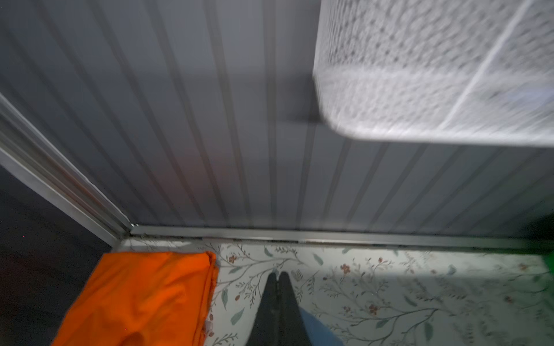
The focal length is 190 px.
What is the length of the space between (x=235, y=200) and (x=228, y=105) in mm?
206

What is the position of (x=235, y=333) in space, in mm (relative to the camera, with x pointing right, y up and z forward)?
(-72, -259, 336)

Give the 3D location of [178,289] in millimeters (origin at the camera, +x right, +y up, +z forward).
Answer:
(-176, -195, 346)

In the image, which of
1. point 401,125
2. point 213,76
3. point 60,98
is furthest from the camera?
point 60,98

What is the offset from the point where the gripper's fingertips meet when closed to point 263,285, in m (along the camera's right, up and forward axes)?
(-0.027, -0.156, 0.289)

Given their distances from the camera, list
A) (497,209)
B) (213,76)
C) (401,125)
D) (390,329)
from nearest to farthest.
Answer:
(401,125) < (213,76) < (390,329) < (497,209)

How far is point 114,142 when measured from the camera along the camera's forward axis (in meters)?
0.307

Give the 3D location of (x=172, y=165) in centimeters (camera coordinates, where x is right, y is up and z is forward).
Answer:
(-18.2, 1.3, 33.9)

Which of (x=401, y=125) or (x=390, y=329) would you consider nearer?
(x=401, y=125)

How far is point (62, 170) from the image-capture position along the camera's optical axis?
1.114ft

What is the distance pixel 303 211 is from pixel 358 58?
352 millimetres

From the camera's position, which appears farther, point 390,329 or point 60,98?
point 390,329

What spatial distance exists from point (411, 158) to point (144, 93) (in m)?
0.391

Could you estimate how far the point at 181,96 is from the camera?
249mm

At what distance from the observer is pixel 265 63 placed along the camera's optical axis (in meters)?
0.217

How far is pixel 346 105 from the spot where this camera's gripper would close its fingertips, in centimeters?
9.9

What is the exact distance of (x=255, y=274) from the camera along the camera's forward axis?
395 millimetres

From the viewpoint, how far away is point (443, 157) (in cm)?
30.1

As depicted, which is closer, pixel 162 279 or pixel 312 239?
pixel 162 279

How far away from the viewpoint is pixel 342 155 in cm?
30.7

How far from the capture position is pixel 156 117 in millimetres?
272

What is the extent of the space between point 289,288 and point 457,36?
12.6cm

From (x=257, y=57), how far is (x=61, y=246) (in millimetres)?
485

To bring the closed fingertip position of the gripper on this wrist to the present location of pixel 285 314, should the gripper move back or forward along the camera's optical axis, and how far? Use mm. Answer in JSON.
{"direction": "back", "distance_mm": 26}

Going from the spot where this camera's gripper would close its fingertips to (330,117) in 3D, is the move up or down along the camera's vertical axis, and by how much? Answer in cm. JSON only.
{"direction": "up", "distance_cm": 8.4}

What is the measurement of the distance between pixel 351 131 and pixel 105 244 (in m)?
0.593

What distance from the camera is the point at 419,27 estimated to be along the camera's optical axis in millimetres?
85
